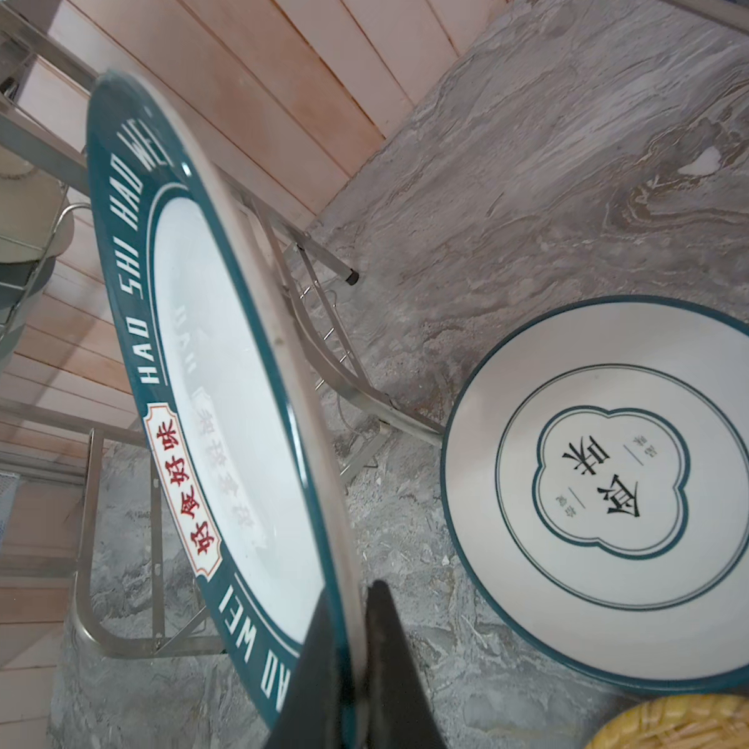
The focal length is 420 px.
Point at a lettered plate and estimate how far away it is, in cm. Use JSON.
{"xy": [656, 487], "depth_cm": 23.1}
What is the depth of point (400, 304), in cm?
42.4
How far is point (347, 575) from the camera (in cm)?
6.5
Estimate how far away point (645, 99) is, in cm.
31.7
